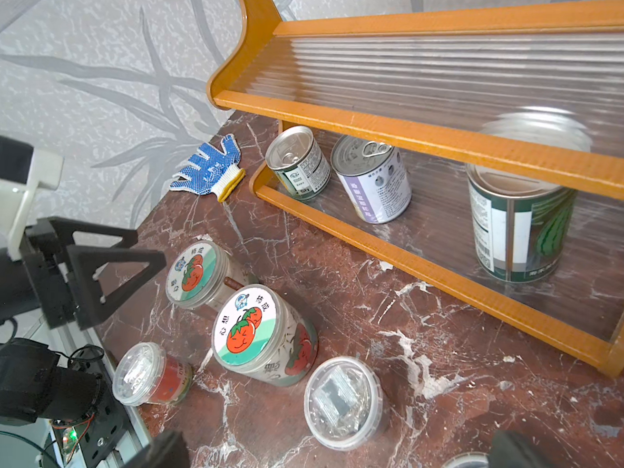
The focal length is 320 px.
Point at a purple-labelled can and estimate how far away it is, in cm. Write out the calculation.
Position in the image: (367, 164)
Edge pixels: (345, 190), (400, 160)
Span in pixels = sqrt((400 - 345)**2 + (190 - 160)**2) = 63 px
Real span ~ 6.7 cm
Distance from the camera = focal length * real span / span in pixels = 320 * 6.7 / 63 = 34.0 cm
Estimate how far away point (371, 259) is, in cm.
40.1
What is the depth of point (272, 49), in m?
0.430
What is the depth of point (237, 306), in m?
0.338
